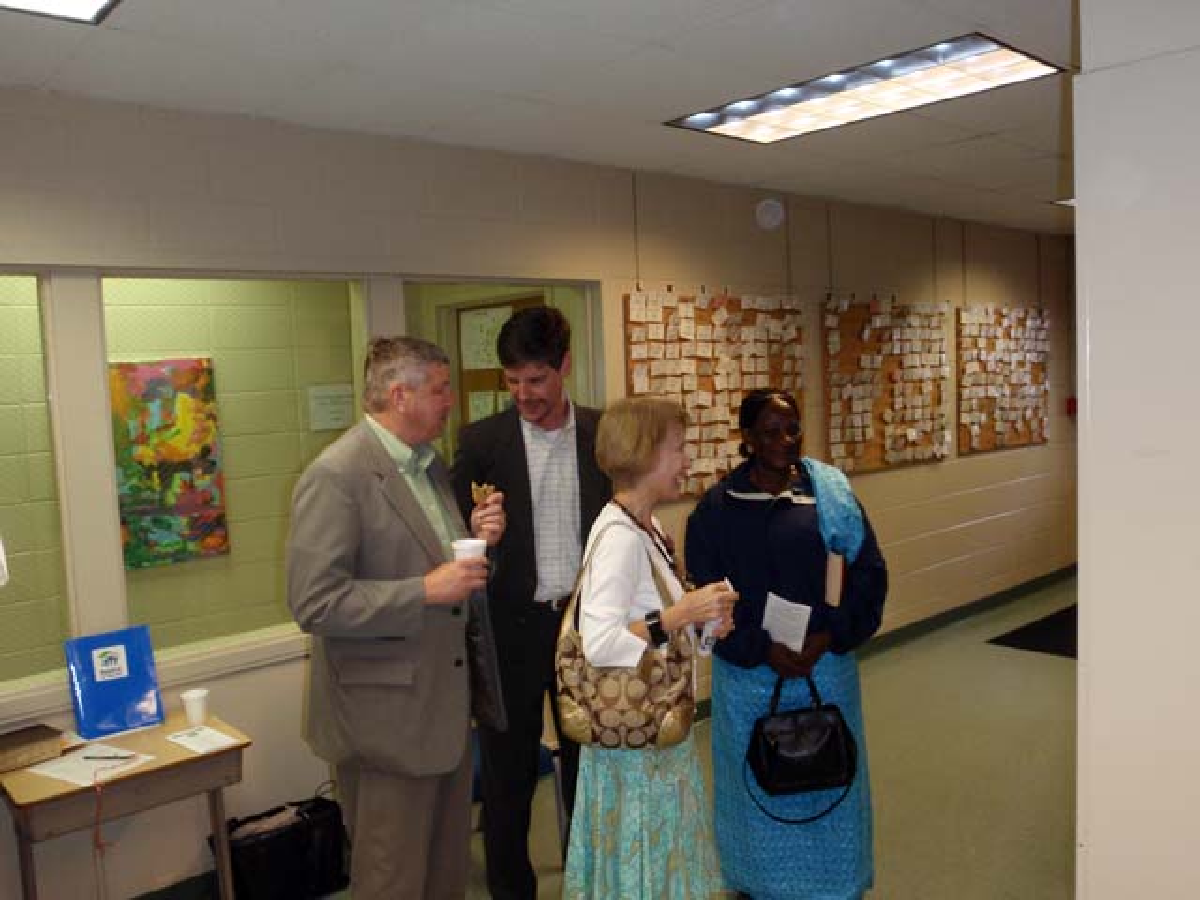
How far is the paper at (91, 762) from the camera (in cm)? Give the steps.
Endpoints: (28, 771), (153, 757)
Physical span ≈ 35.8 cm
Apparent span = sqrt((153 - 28)^2 + (771 - 757)^2) = 126 px
Focal length ≈ 970 px
Depth = focal length * physical span / apparent span = 970 * 35.8 / 126 = 275.6 cm
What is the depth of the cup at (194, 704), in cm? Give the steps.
Endpoints: (194, 688), (194, 726)
Physical span ≈ 12.1 cm
Apparent span = 726 - 688 = 38 px
Depth = focal length * physical span / apparent span = 970 * 12.1 / 38 = 308.9 cm
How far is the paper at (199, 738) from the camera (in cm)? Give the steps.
Endpoints: (167, 736), (239, 743)
Physical span ≈ 21.6 cm
Apparent span = sqrt((239 - 167)^2 + (743 - 736)^2) = 72 px
Depth = focal length * physical span / apparent span = 970 * 21.6 / 72 = 291.0 cm
